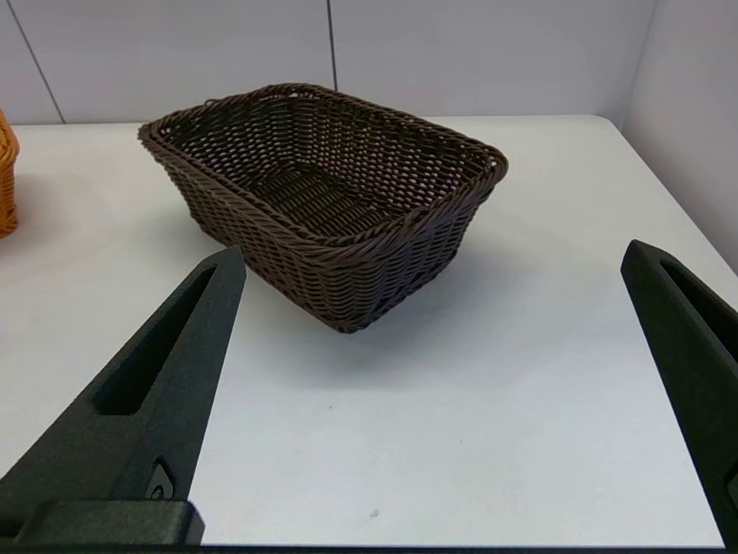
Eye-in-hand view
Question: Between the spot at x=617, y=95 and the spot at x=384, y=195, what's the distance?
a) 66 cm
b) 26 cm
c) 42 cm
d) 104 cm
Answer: c) 42 cm

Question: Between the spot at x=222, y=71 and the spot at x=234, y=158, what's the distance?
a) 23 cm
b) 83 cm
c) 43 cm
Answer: a) 23 cm

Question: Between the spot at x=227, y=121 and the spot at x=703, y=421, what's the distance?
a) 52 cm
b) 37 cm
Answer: a) 52 cm

